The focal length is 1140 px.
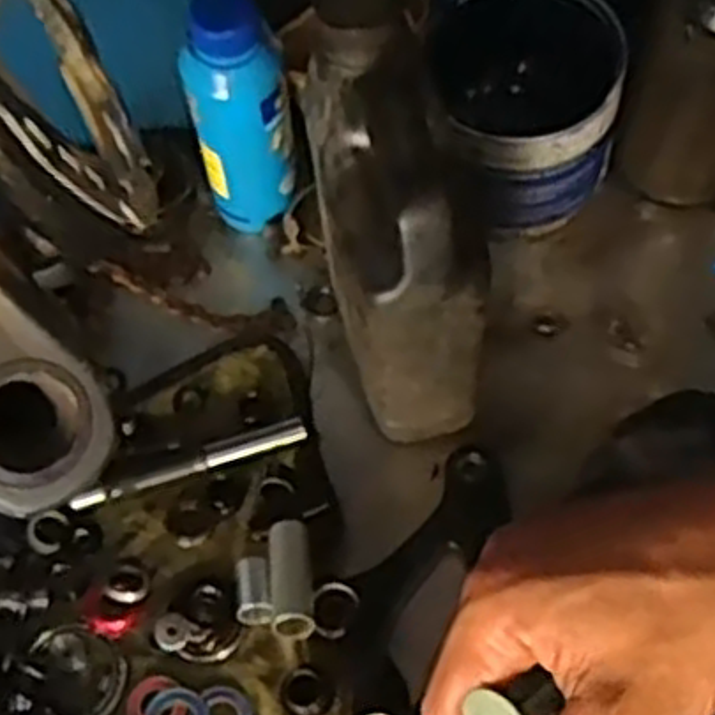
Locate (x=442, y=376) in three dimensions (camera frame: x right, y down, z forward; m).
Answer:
(0.038, 0.009, 0.507)

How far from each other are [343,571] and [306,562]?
0.023 meters

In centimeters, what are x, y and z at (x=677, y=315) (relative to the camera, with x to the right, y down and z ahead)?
(16.9, -2.2, 60.5)

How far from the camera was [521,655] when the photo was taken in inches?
13.14

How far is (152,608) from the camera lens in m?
0.537

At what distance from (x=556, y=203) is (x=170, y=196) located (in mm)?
212

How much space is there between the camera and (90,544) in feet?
1.819

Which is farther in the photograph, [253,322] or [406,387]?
[253,322]

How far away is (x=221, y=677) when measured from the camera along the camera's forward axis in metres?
0.523

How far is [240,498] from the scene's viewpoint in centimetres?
55.9

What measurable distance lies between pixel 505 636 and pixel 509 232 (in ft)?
1.076

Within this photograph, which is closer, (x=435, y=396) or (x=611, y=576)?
(x=611, y=576)

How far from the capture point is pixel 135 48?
61.0 cm

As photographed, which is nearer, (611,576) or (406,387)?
(611,576)

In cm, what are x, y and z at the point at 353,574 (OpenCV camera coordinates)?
(-0.2, 10.5, 54.3)

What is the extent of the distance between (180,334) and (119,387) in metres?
0.044

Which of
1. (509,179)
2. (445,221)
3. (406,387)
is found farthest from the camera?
(509,179)

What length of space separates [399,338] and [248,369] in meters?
0.148

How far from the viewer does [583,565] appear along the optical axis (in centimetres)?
32.6

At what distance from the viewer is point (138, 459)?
1.874 feet

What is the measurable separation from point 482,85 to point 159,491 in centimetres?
28.8

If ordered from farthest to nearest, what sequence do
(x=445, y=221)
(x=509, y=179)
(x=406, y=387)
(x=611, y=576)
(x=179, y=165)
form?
(x=179, y=165), (x=509, y=179), (x=406, y=387), (x=445, y=221), (x=611, y=576)

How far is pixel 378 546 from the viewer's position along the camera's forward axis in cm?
54.9
